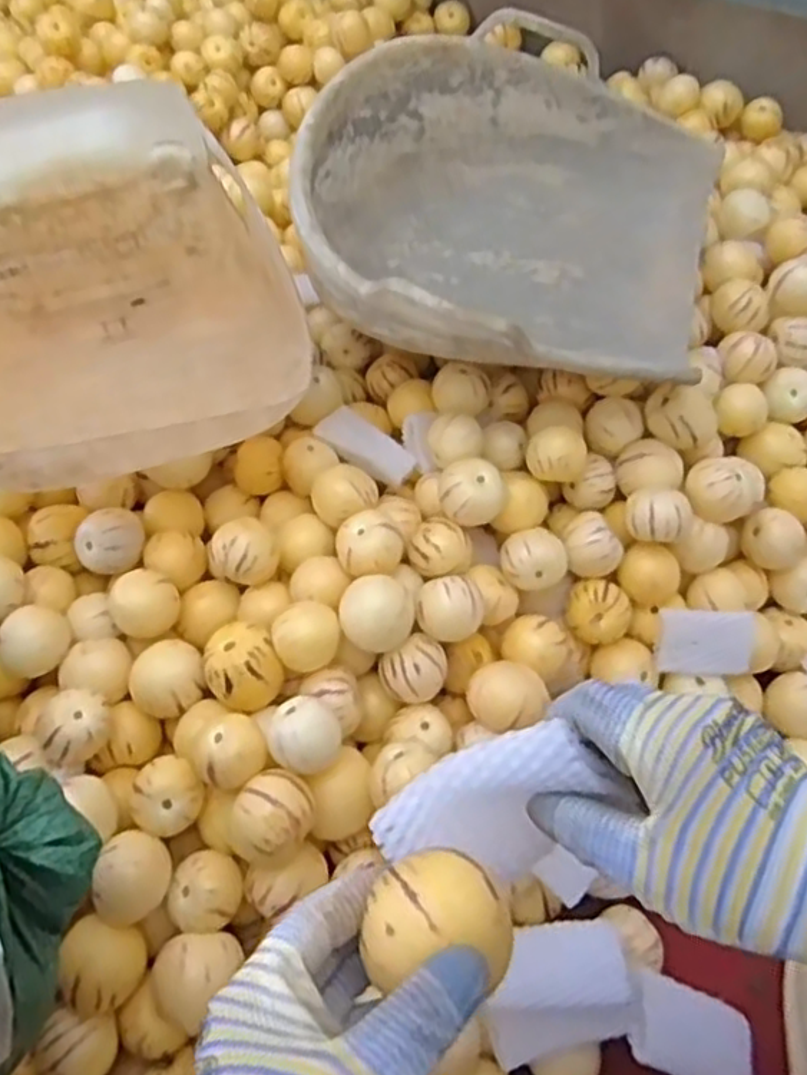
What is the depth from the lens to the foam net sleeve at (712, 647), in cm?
75.3
